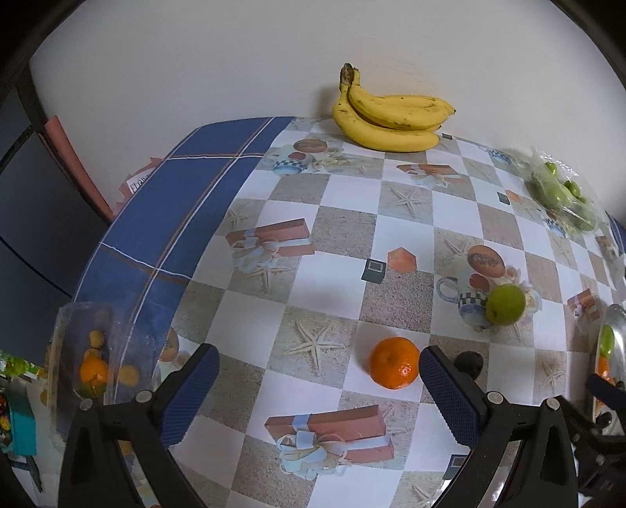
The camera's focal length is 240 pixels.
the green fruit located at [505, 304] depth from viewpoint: 16.1 cm.
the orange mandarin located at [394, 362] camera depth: 15.2 cm.
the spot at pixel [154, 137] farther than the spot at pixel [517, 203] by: 23.2 cm.
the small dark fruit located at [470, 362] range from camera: 15.4 cm.
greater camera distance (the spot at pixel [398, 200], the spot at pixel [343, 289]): The spot at pixel [398, 200].
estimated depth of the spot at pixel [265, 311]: 21.3 cm.
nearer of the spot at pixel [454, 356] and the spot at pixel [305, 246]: The spot at pixel [454, 356].
